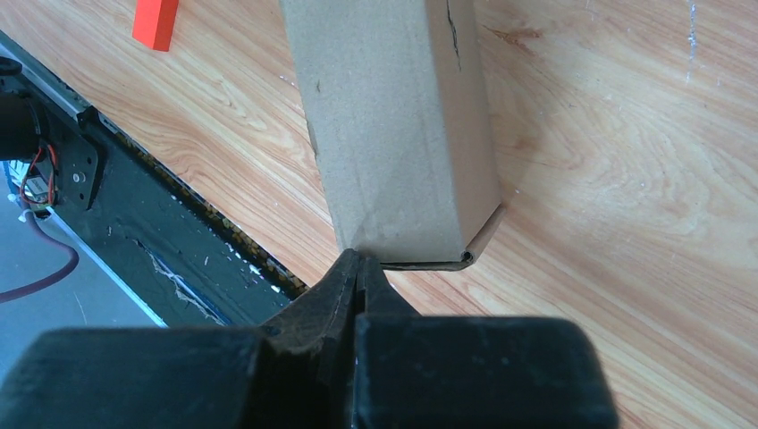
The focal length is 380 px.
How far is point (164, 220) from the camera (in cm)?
33.1
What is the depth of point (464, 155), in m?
0.142
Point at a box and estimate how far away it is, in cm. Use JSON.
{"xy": [385, 54], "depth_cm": 12.5}
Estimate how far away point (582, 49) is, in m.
0.180
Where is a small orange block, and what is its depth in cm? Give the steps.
Pixel: (159, 17)
Endpoints: (135, 20), (173, 26)
Size in pixels = √((173 − 135)² + (26 − 20)²) = 38 px
Physical size ≈ 2.7 cm
Distance = focal length × physical size / size in pixels = 380 × 2.7 / 38 = 27.0 cm
